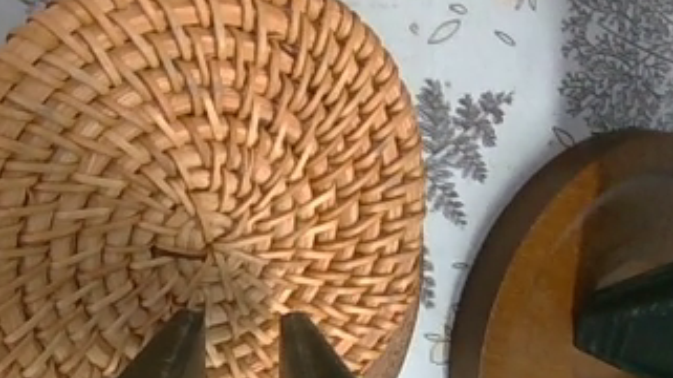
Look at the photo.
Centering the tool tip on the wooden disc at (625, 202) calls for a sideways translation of 9.8 cm to the right.
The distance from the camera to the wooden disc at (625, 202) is 20.8 cm.
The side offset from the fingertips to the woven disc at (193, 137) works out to 0.7 cm to the left.
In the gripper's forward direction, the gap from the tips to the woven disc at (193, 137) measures 1.9 cm.
